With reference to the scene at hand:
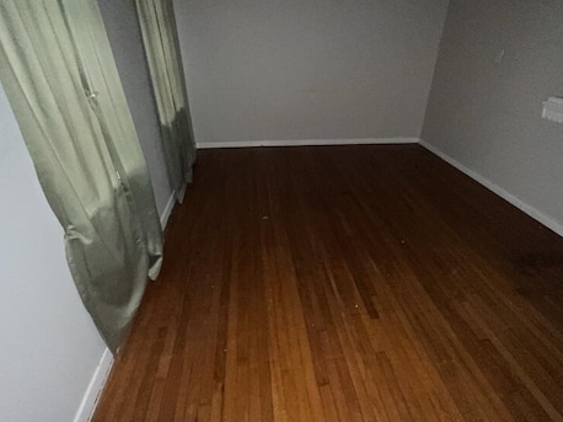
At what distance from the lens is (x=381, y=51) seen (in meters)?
3.95

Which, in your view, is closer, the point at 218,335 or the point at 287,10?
the point at 218,335

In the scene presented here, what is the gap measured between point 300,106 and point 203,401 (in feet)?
12.0

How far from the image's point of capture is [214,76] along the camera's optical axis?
154 inches

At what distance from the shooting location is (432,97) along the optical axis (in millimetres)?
4175

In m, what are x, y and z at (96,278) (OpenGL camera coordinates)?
(-0.74, -0.28, -1.31)

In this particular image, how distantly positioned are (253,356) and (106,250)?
815mm

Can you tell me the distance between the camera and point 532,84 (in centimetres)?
262

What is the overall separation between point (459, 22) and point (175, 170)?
11.7 feet

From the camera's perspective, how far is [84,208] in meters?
1.21

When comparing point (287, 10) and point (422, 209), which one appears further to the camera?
point (287, 10)

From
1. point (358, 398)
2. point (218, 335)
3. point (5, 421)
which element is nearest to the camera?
point (5, 421)

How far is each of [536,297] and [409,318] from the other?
34.4 inches

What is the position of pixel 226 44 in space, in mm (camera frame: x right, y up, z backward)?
(-605, 1893, -3782)

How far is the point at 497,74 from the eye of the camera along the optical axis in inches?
119

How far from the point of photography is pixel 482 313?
1714 millimetres

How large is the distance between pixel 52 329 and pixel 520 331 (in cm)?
216

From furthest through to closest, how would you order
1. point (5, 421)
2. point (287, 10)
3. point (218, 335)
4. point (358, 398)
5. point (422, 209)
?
1. point (287, 10)
2. point (422, 209)
3. point (218, 335)
4. point (358, 398)
5. point (5, 421)

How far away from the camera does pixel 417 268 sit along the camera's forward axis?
6.78 feet

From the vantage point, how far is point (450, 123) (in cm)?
380

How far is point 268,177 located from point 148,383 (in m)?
2.35

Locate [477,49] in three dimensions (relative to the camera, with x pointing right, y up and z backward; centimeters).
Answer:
(210, 171, -330)

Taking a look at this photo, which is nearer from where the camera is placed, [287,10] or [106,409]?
[106,409]
